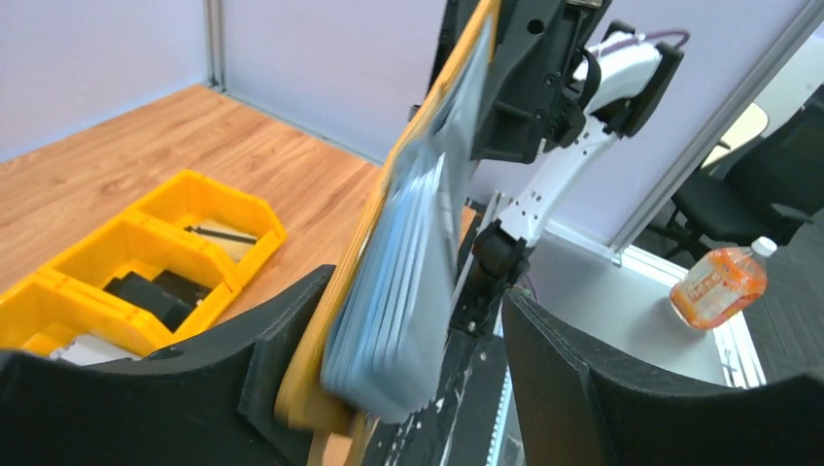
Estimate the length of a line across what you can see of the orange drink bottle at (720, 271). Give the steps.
Physical size: about 11.2 cm
Edges: (708, 252), (745, 307)
Size in the image = sqrt((745 - 708)^2 + (307 - 252)^2) = 66 px
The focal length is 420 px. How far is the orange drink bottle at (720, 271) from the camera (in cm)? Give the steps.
Depth = focal length * physical size / size in the image = 420 * 11.2 / 66 = 71.3 cm
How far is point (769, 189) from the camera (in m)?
2.11
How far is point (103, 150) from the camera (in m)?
0.73
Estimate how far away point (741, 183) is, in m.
2.28
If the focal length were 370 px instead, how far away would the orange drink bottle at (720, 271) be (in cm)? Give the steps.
Depth = focal length * physical size / size in the image = 370 * 11.2 / 66 = 62.8 cm
